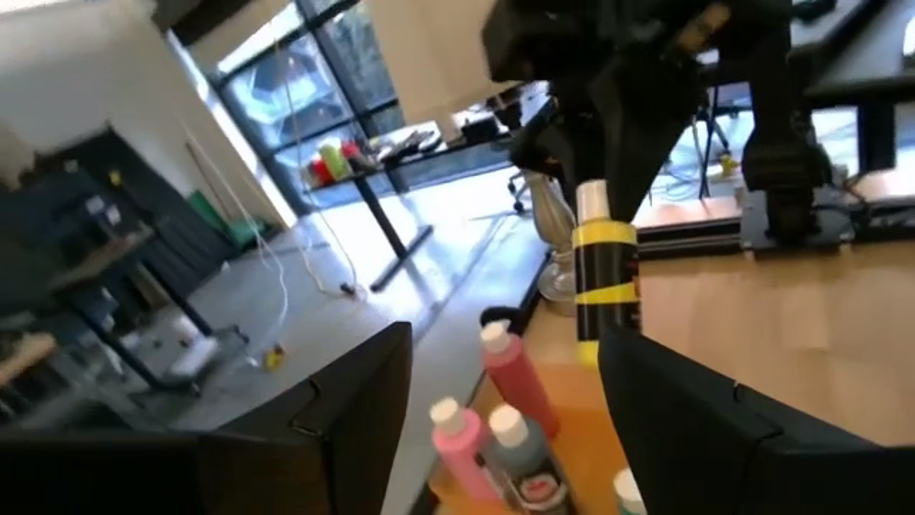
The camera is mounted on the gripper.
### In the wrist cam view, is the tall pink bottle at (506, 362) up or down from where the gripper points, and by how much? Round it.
Down: 21 centimeters

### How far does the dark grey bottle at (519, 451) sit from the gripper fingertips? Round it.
31 centimeters

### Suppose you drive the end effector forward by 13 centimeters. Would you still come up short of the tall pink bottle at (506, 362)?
Yes

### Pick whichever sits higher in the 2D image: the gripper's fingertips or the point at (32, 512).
The gripper's fingertips

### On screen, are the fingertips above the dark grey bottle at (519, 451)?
Yes

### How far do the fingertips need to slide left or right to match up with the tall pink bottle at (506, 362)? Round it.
Right: 4 centimeters

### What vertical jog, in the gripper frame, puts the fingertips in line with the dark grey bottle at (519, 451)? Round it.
Down: 22 centimeters

